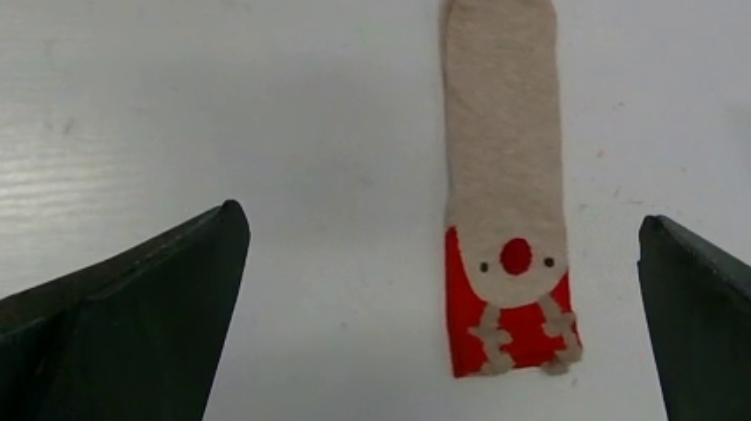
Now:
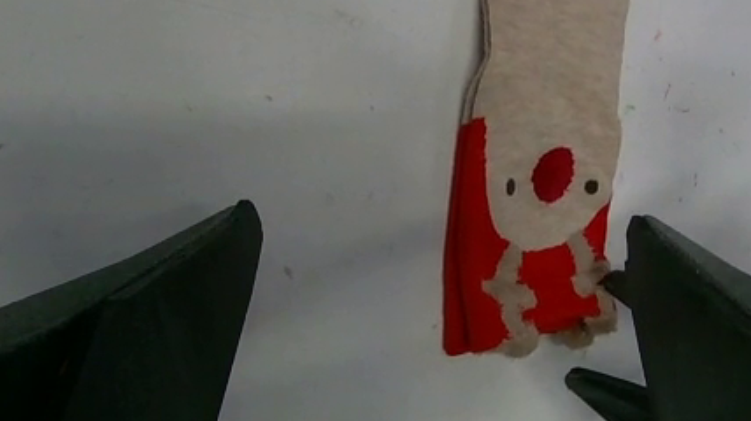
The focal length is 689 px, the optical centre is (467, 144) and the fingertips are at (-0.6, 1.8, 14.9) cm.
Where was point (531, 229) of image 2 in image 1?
[505, 293]
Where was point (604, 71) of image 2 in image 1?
[542, 185]
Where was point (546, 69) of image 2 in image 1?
[495, 190]
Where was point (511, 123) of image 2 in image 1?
[475, 227]
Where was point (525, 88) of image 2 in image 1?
[481, 204]
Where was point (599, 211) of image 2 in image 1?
[560, 279]
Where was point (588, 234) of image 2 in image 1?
[554, 295]
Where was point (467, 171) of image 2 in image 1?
[449, 259]
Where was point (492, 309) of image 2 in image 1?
[477, 345]
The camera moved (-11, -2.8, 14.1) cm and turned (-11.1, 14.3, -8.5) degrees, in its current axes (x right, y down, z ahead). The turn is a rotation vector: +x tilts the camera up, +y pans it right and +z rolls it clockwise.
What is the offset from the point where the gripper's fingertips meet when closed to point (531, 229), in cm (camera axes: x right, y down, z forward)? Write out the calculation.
Same point in image 1: (505, 293)
Lens distortion: small
Without the rotation = (505, 293) rotated by (11.1, -14.3, 8.5) degrees = (320, 150)
Disparity in x = 320 − 531 = -211 px
Pixels from centre = 320 − 467 = -147 px
Depth = (focal length × move right − pixels from centre × move ahead) / disparity = (689 × (-11) − (-147) × 14.1) / (-211) = (-7579 − (-2072.7)) / (-211) = -5506.3 / (-211) = 26.1 cm
Right of the camera = (x − centre x) × depth / focal length = (531 − 467) × 26.1 / 689 = 2.4 cm
Down from the camera = (y − centre y) × depth / focal length = (229 − 144) × 26.1 / 689 = 3.2 cm
Offset = (right, down, depth) − fingertips = (2.4, 3.2, 26.1) − (-0.6, 1.8, 14.9) = (3.0, 1.4, 11.2) cm
Would the fingertips close on that exact spot? no
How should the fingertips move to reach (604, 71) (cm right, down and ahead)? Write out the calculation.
Same point in image 1: (542, 185)
Lens distortion: small
Without the rotation = (542, 185) rotated by (11.1, -14.3, 8.5) degrees = (372, 48)
Disparity in x = 372 − 604 = -232 px
Pixels from centre = 372 − 467 = -95 px
Depth = (focal length × move right − pixels from centre × move ahead) / disparity = (689 × (-11) − (-95) × 14.1) / (-232) = (-7579 − (-1339.5)) / (-232) = -6239.5 / (-232) = 26.9 cm
Right of the camera = (x − centre x) × depth / focal length = (604 − 467) × 26.9 / 689 = 5.3 cm
Down from the camera = (y − centre y) × depth / focal length = (71 − 144) × 26.9 / 689 = -2.9 cm
Offset = (right, down, depth) − fingertips = (5.3, -2.9, 26.9) − (-0.6, 1.8, 14.9) = (5.9, -4.7, 12.0) cm
Would the fingertips close on that exact spot? no
